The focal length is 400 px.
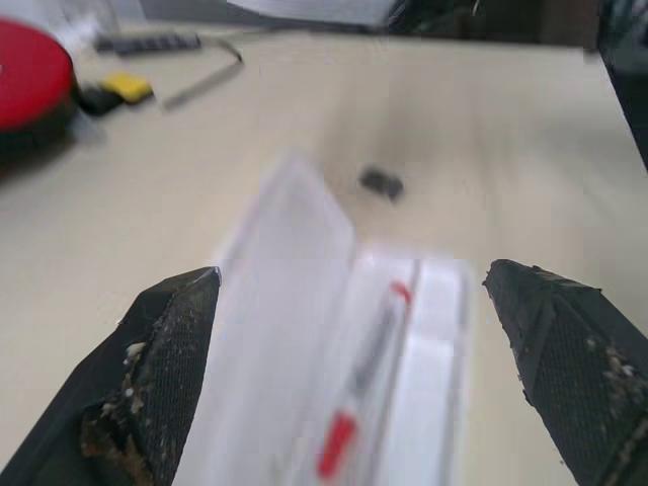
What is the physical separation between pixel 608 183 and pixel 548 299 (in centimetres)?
34.8

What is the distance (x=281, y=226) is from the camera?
0.762ft

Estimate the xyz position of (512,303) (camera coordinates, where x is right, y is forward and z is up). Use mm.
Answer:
(43, 91, -13)

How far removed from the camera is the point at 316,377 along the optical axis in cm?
23.4

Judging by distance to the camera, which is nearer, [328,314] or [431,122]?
[328,314]

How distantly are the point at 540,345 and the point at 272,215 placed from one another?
16.8cm

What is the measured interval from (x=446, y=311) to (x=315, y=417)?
4.33 inches

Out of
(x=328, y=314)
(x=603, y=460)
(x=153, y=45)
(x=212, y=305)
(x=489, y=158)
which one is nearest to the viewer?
(x=603, y=460)

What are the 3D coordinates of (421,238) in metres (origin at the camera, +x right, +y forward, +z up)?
(0.076, 0.312, 0.005)

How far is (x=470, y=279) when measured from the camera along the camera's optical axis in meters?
0.282

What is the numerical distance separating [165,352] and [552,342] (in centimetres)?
7.2

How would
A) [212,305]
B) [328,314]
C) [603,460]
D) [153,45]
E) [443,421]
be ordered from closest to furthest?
[603,460] < [212,305] < [443,421] < [328,314] < [153,45]

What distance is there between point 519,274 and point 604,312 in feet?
0.071

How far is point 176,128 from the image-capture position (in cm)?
44.6

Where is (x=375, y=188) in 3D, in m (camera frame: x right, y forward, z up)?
(0.045, 0.350, 0.049)

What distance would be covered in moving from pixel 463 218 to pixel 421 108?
17.9 centimetres

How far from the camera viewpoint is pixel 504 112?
435 mm

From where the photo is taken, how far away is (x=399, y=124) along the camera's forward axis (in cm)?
42.6

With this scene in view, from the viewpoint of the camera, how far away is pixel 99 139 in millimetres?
437

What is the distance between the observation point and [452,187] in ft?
1.151

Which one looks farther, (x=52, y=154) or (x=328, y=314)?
(x=52, y=154)

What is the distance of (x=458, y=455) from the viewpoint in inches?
8.14

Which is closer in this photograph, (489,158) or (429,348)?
(429,348)
